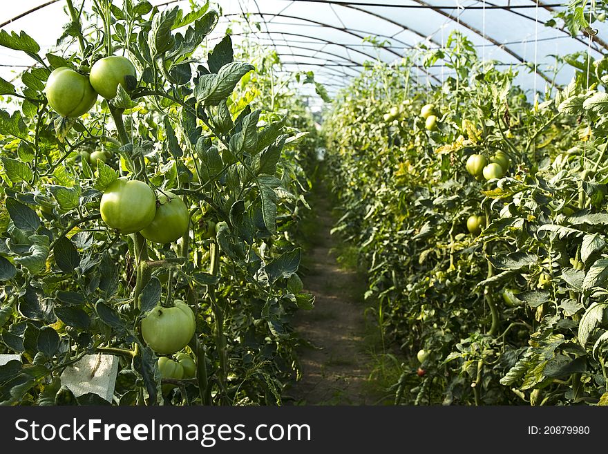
How wide does the hand have to open to take the green tomato @ (x=128, y=205)?
About 78 mm.
Give an estimate of the overall length of the tomato cluster @ (x=88, y=88).
About 132 mm.
How long is the green leaf @ (x=220, y=83) in reality?
About 88 mm.
